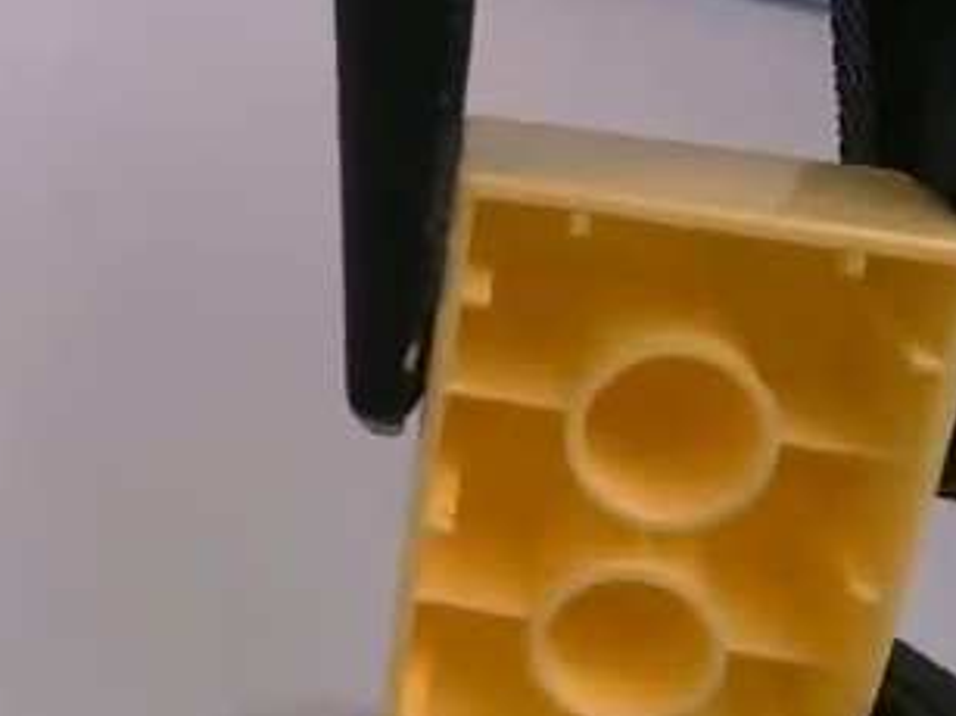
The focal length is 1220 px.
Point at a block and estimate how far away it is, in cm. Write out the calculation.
Location: (702, 362)
Endpoints: (420, 463), (918, 542)
Size in pixels = √((918 - 420)² + (542 - 463)²) = 504 px
Physical size ≈ 3.2 cm
Depth = focal length × physical size / size in pixels = 1220 × 3.2 / 504 = 7.7 cm
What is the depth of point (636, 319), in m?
0.076
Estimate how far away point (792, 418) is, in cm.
7.7
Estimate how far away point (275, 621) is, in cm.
28.9
